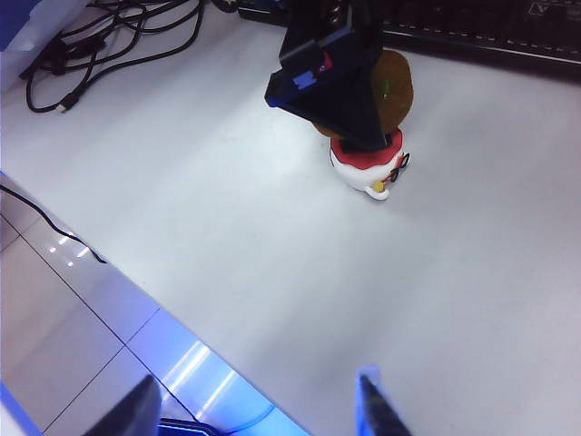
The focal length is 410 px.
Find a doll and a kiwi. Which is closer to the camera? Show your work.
Doll: pixel (368, 172), depth ≈ 29.2 cm
Kiwi: pixel (401, 84), depth ≈ 25.1 cm
Comparison: 25.1 < 29.2
Answer: kiwi
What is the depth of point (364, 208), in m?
0.32
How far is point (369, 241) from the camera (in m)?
0.31
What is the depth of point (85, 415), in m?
1.13
